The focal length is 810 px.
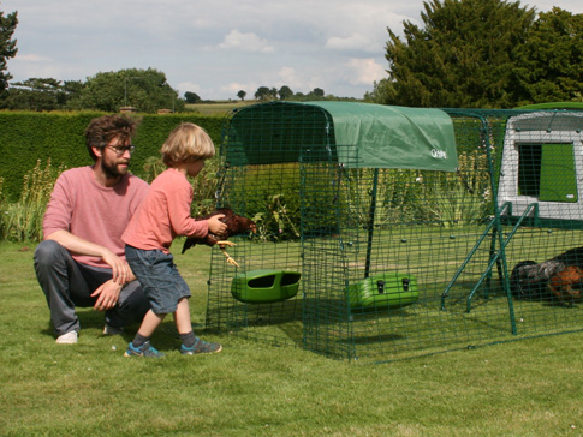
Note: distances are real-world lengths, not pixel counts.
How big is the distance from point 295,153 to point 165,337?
184cm

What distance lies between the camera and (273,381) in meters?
4.95

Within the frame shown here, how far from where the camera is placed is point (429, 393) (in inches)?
184

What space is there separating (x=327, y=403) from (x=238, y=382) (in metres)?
0.70

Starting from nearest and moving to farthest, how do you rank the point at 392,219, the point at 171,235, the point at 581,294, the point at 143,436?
the point at 143,436 < the point at 171,235 < the point at 581,294 < the point at 392,219

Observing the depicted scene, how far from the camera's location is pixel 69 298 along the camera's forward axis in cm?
605

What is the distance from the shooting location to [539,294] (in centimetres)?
757

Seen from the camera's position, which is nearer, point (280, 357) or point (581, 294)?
point (280, 357)

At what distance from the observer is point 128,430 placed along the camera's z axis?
4.03 m

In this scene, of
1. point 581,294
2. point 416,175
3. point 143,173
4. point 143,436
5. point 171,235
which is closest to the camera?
point 143,436

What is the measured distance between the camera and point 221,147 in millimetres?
6685

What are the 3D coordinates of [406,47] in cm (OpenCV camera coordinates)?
(556, -824, 3889)

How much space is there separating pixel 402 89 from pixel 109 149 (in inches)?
1337

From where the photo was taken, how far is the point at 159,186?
539 centimetres

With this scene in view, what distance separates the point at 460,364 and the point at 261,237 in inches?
326

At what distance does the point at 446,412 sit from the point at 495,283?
4.66 meters

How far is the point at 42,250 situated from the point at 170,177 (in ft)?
3.77

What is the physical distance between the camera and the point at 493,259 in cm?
715

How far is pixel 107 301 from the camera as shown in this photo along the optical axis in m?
5.71

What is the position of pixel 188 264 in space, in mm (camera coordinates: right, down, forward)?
(-1387, 621, 10871)

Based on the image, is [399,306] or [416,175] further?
[416,175]

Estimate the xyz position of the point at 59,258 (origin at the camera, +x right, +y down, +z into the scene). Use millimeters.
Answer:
(-1666, 289, 5826)

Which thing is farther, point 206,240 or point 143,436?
point 206,240
